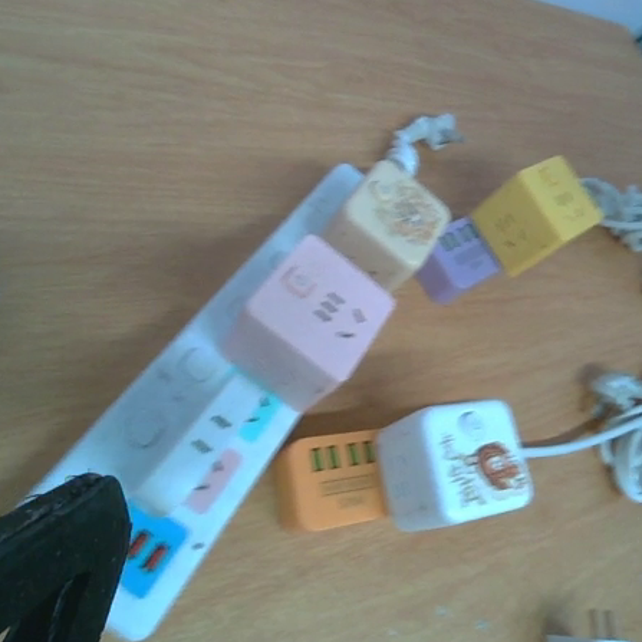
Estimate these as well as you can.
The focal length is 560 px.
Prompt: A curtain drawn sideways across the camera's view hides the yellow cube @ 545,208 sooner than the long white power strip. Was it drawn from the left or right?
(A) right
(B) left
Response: (A)

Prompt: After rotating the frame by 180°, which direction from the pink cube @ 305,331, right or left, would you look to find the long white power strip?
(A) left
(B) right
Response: (B)

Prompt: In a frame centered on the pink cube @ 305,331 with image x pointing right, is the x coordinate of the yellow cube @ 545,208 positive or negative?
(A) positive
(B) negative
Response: (A)

